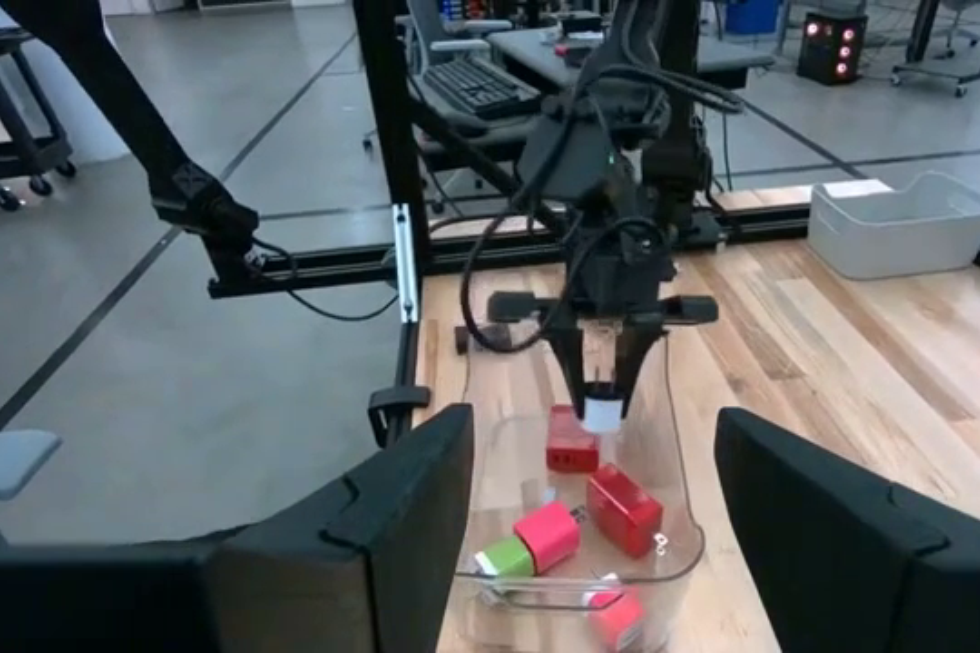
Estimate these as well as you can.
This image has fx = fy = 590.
Question: Which should you avoid if you want the smaller object, the white bin at column 913, row 229 or the red charger block at column 623, row 508?
Answer: the white bin

Question: If a list named the red charger block at column 623, row 508 as the compact one and the white bin at column 913, row 229 as the bulky one, would the list contain an error?
Answer: no

